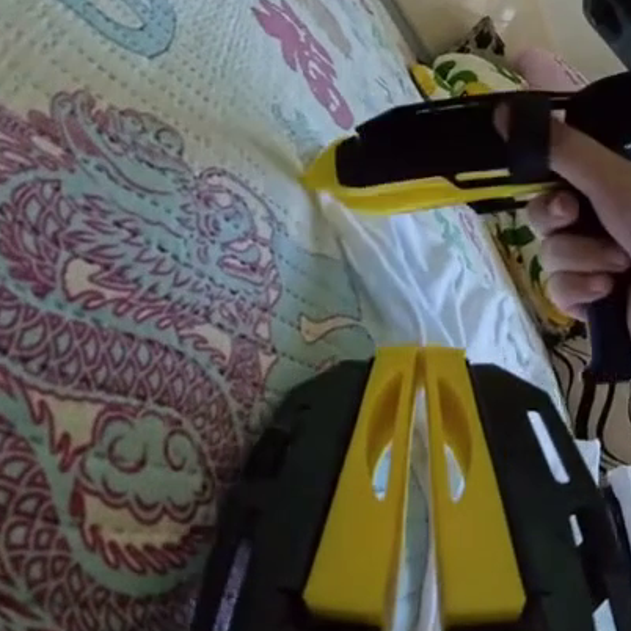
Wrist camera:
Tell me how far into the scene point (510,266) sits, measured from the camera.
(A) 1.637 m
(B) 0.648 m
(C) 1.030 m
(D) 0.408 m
(C)
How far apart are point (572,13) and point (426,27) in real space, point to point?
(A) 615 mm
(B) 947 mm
(A)
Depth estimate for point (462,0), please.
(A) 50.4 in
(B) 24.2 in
(A)
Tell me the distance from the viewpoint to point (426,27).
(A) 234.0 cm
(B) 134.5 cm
(B)
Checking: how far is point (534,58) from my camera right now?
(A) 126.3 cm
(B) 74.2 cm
(A)
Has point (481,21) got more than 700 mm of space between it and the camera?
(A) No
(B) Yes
(B)
